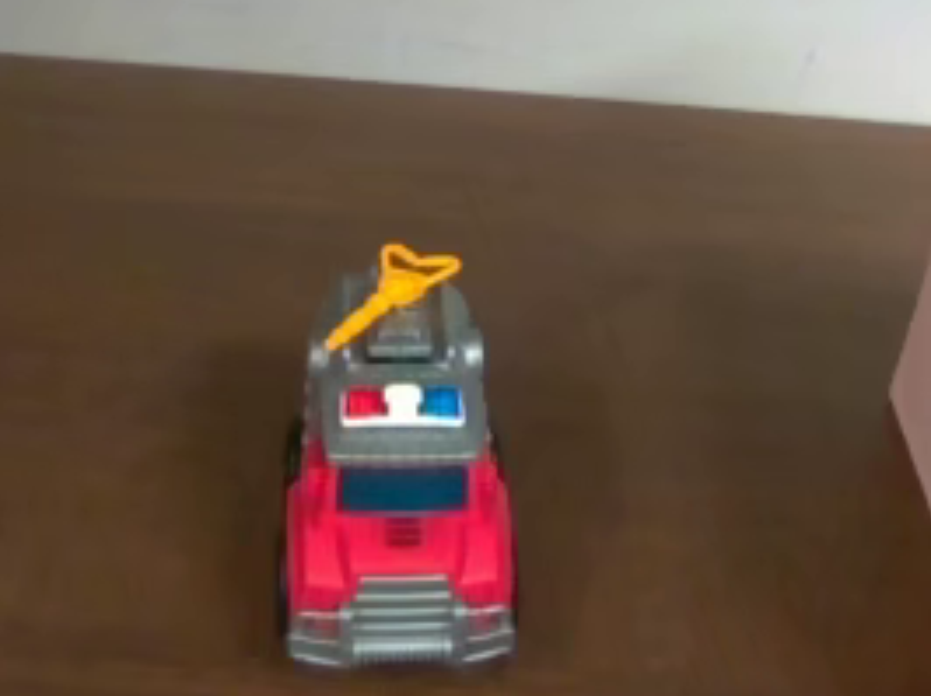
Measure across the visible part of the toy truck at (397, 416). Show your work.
True size ~ 10.6 cm
Edge pixels: (397, 250), (397, 662)
Size in the image = 662 - 250 = 412 px
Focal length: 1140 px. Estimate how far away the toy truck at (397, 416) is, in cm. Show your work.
Distance = focal length * true size / size in the image = 1140 * 10.6 / 412 = 29.3 cm
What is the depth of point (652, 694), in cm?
29.3
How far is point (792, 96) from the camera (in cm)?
62.5
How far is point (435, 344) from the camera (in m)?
0.287
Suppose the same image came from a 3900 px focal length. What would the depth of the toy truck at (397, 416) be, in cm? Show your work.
Distance = focal length * true size / size in the image = 3900 * 10.6 / 412 = 100.3 cm
